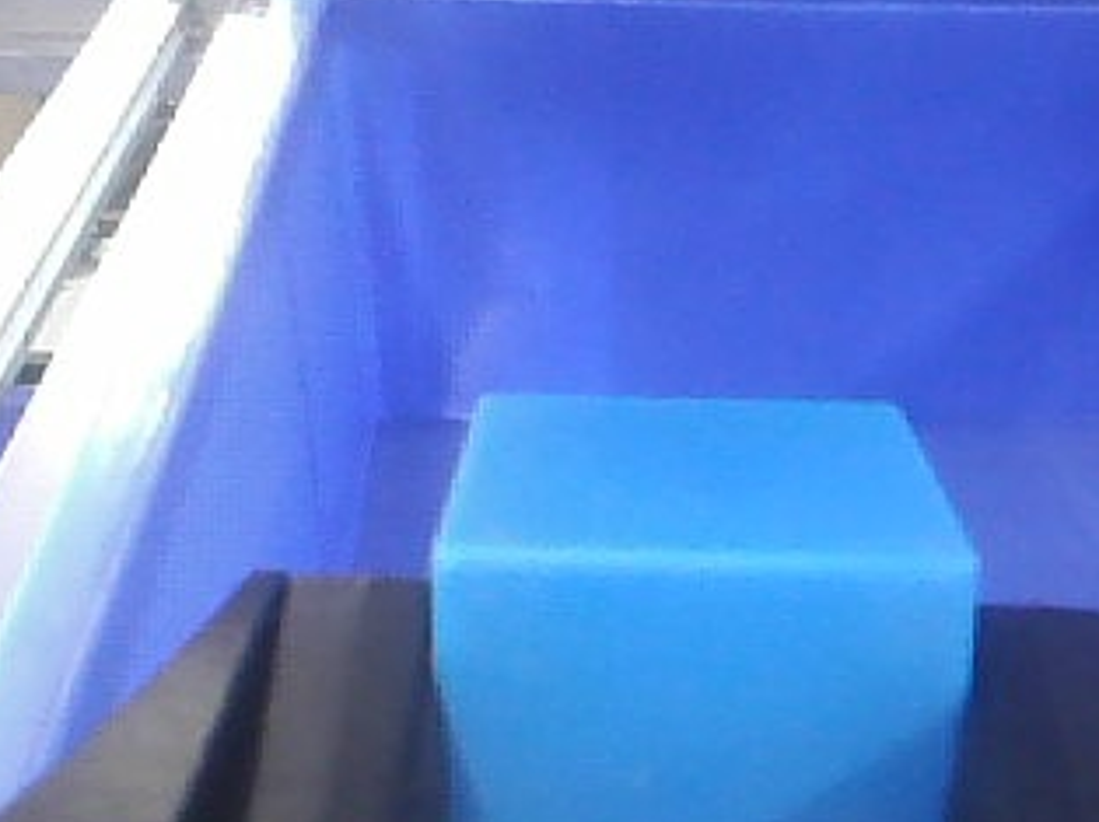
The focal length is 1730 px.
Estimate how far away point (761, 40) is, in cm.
58.1
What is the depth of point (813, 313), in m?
0.629
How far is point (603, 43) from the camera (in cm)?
57.9
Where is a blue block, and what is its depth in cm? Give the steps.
Pixel: (708, 599)
Edges: (449, 707), (957, 718)
Apparent size = √((957 − 449)² + (718 − 707)²) = 508 px
True size ≈ 3.3 cm
Distance = focal length × true size ÷ apparent size = 1730 × 3.3 ÷ 508 = 11.2 cm
